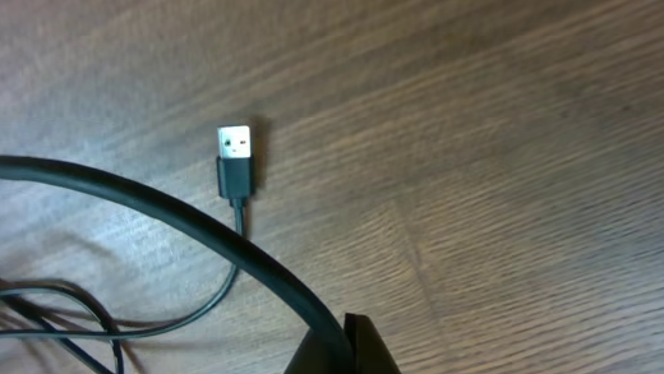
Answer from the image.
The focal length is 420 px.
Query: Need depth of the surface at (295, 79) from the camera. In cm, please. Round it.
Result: ~17 cm
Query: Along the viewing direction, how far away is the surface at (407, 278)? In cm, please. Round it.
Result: ~18 cm
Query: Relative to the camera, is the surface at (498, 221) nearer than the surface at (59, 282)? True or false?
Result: true
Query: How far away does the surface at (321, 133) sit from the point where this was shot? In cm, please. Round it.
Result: ~17 cm
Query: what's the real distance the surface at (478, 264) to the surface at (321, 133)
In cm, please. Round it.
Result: ~9 cm
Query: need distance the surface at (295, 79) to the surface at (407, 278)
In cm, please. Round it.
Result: ~10 cm
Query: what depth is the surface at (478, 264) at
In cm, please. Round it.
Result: ~17 cm
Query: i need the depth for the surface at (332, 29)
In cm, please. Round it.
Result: ~16 cm
